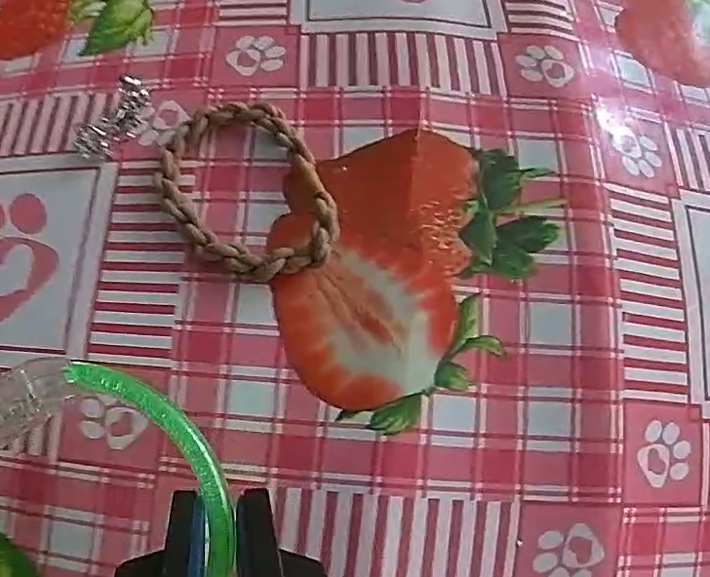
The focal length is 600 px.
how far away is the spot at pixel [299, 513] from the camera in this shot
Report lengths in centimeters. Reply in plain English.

The spot at pixel [299, 513] sits 14.5 centimeters from the camera.

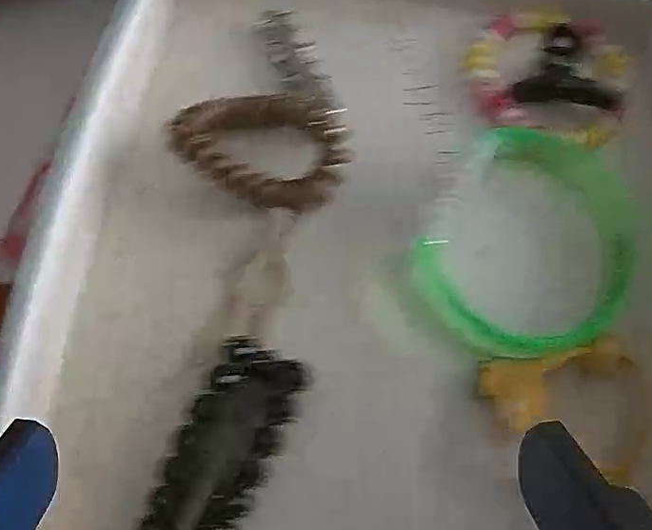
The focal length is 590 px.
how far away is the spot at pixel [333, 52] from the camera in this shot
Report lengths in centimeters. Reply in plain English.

The spot at pixel [333, 52] sits 21.5 centimeters from the camera.

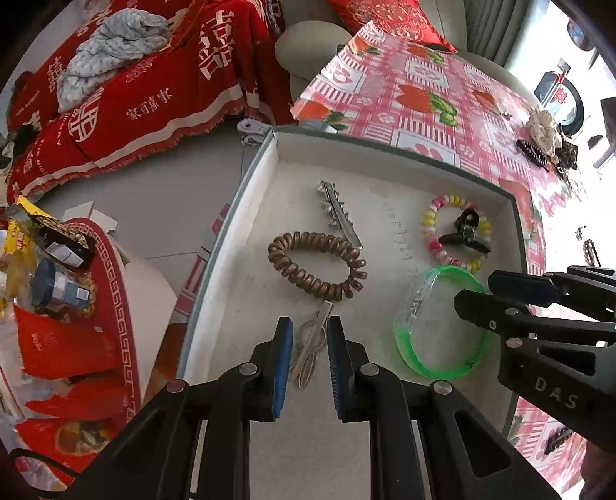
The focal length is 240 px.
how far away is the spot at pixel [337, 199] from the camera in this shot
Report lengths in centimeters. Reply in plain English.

The spot at pixel [337, 199] sits 16.6 centimeters from the camera.

